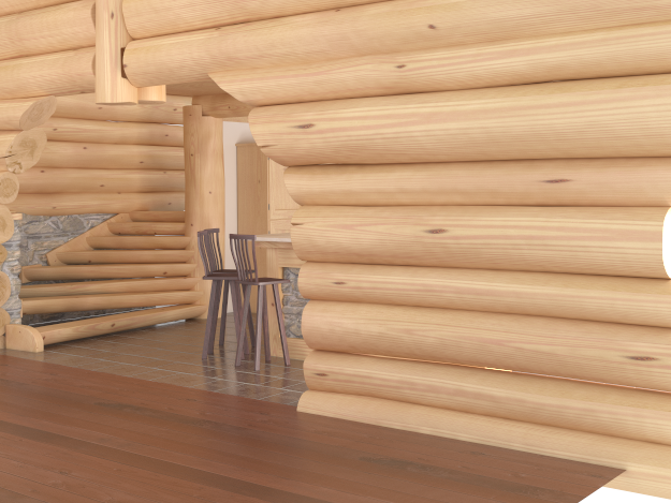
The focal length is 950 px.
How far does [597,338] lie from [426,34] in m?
2.43

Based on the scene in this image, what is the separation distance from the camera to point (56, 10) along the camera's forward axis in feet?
30.7

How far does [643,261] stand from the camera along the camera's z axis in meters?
6.03

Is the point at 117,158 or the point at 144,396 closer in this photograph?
the point at 144,396

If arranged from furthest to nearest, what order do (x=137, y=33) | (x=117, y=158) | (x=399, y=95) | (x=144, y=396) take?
(x=117, y=158) → (x=137, y=33) → (x=144, y=396) → (x=399, y=95)

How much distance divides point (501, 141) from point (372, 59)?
130 cm

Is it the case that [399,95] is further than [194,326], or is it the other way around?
[194,326]

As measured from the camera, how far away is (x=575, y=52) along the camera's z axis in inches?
245

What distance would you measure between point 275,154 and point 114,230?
6.20m

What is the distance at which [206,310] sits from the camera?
42.4 feet

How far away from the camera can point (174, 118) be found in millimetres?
14132

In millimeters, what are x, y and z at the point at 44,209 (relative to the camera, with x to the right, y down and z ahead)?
(-3835, -548, 12368)

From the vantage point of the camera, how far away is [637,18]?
19.8 ft

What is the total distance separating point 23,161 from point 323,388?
4753 millimetres

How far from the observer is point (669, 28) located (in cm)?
590

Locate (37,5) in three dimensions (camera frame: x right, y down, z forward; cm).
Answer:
(-313, -258, 973)

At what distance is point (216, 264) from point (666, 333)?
223 inches

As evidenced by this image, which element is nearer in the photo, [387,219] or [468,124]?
[468,124]

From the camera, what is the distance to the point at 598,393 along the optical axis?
632 centimetres

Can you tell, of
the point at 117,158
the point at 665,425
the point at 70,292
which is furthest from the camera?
the point at 117,158

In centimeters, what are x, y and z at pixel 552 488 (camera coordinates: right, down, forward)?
(126, 138, 573)

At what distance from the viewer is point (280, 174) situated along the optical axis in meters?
13.5

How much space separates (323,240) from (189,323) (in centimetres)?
546
